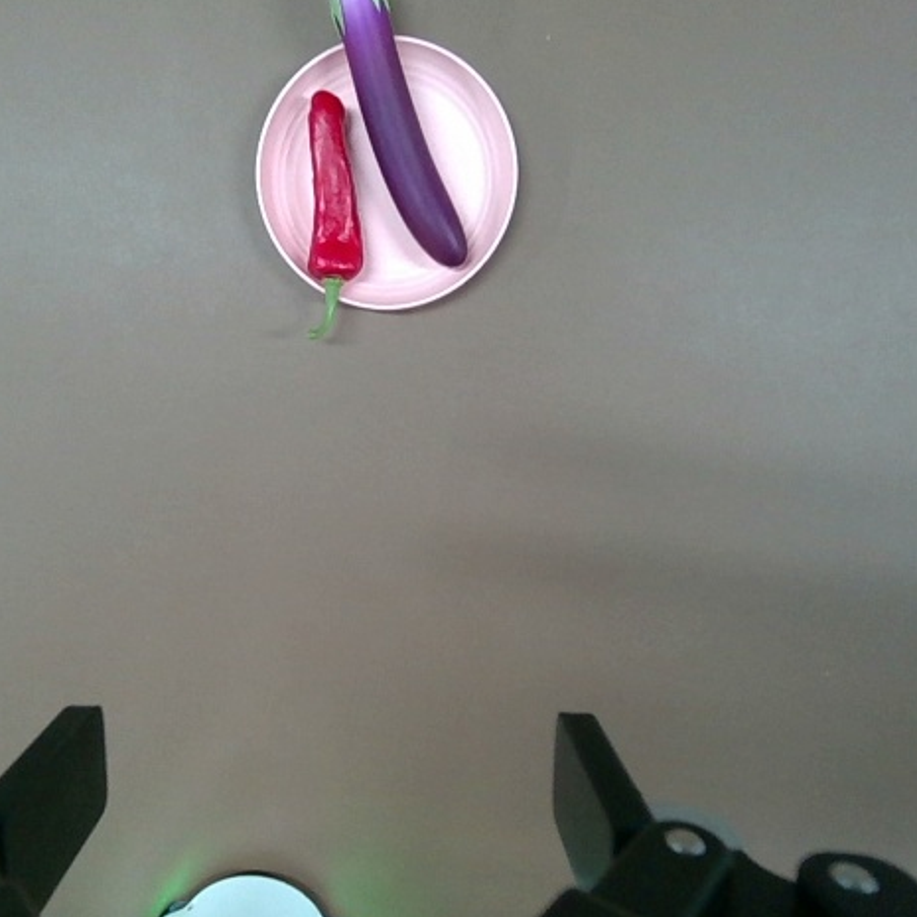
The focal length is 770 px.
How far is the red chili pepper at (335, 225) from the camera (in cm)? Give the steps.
True span ≈ 16.3 cm
Edges: (335, 95), (335, 318)
Apparent span = 318 - 95 = 223 px
Distance = focal length × true span / apparent span = 770 × 16.3 / 223 = 56.3 cm
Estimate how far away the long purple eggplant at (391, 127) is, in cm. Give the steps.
True span ≈ 3.5 cm
Edges: (370, 134), (417, 119)
Apparent span = √((417 - 370)² + (134 - 119)²) = 49 px
Distance = focal length × true span / apparent span = 770 × 3.5 / 49 = 55.0 cm
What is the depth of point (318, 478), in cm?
64.9
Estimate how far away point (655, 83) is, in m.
0.585
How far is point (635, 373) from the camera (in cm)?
62.8
